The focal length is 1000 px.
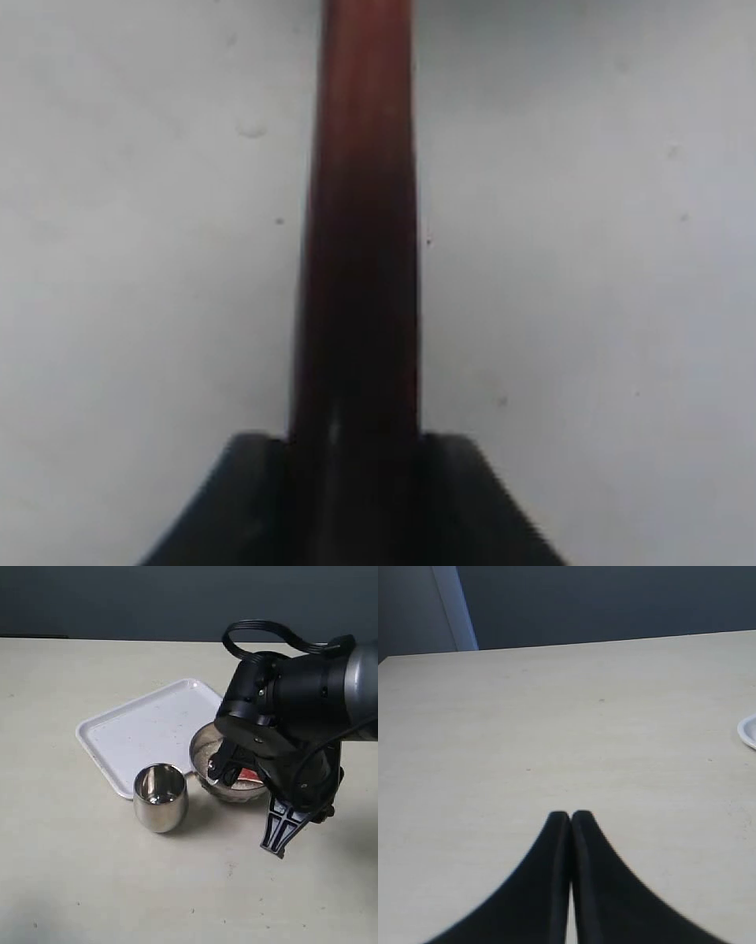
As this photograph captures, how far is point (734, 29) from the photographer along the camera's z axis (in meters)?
0.223

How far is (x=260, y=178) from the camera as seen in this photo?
189 mm

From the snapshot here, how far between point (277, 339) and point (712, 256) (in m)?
0.124

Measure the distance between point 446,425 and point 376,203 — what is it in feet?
0.539

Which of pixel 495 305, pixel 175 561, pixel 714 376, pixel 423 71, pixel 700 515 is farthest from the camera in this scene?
pixel 700 515

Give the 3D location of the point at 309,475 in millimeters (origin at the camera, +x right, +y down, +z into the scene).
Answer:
(-7, 20, 106)

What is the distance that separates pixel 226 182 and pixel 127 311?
0.032 m

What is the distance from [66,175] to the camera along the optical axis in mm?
171

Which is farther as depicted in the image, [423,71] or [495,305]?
[495,305]

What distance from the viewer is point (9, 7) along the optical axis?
0.150 meters

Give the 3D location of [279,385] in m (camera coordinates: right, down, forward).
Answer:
(-0.022, 0.023, 0.225)

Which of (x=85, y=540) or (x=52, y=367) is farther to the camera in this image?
(x=85, y=540)

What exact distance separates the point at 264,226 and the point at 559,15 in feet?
0.235

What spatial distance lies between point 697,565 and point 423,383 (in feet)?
0.626

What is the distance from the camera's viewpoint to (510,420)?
0.899 feet

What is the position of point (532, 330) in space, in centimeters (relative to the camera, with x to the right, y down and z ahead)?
(3.9, 1.2, 25.5)

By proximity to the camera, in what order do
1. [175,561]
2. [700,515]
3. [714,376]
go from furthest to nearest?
1. [700,515]
2. [714,376]
3. [175,561]

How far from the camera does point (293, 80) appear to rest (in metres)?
0.180

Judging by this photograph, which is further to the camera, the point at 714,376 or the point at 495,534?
the point at 714,376

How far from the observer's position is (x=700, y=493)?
0.350 m

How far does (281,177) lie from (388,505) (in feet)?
0.319

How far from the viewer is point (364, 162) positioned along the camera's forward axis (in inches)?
4.14

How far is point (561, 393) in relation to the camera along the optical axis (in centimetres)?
27.7
